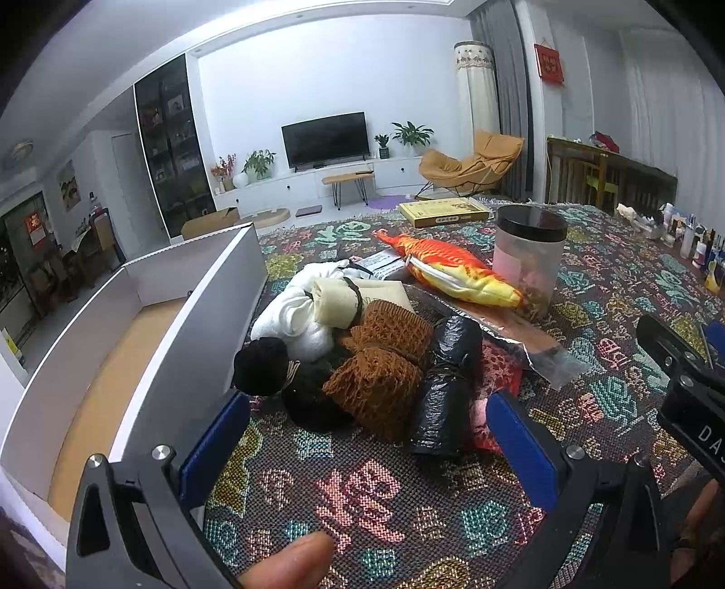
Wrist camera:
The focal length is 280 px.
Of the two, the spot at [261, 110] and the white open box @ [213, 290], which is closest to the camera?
The white open box @ [213, 290].
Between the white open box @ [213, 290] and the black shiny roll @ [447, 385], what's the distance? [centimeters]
About 25.7 centimetres.
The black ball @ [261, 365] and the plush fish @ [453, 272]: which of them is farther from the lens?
The plush fish.
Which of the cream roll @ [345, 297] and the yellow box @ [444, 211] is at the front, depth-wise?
The cream roll.
